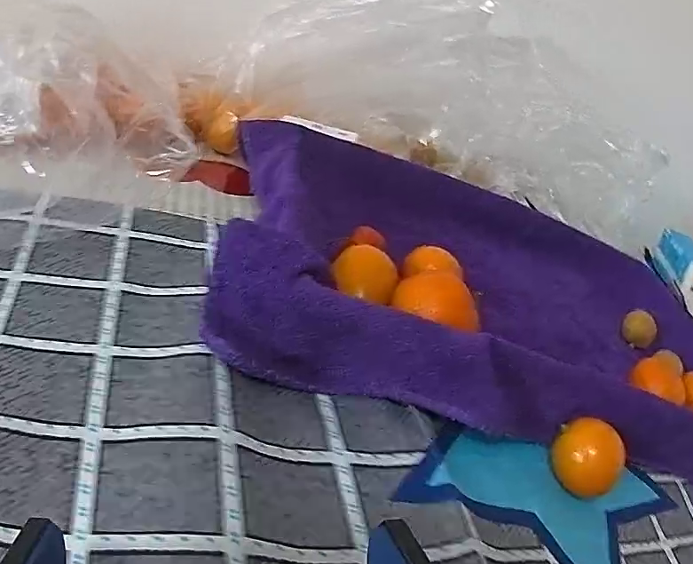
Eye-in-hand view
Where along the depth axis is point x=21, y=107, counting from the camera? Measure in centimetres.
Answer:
I'd say 25.8 cm.
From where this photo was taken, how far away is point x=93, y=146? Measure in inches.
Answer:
Close to 10.5 in.
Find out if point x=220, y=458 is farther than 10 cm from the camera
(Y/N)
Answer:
Y
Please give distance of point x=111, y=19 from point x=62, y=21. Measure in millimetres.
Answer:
About 123 mm apart.
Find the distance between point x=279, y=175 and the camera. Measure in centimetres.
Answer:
Approximately 29.3 cm.
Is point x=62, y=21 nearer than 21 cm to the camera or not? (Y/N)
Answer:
N
